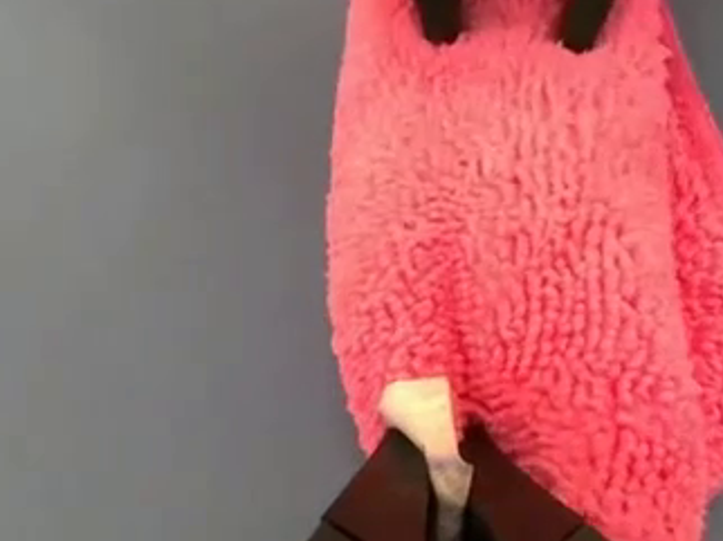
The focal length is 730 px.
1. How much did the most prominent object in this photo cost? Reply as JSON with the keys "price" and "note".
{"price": null, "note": "The price can't be told from the photo."}
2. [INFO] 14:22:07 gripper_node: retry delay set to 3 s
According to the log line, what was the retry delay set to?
The retry delay was set to 3 s.
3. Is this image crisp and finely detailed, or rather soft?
It is rather soft and slightly blurry.
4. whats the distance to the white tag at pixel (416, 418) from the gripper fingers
approximately 10 mm
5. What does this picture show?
A fluffy pink cloth lies on a plain grey surface, with dark gripper jaws and a small whitish piece at the bottom edge and two dark prongs at the top.
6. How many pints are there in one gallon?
Eight pints
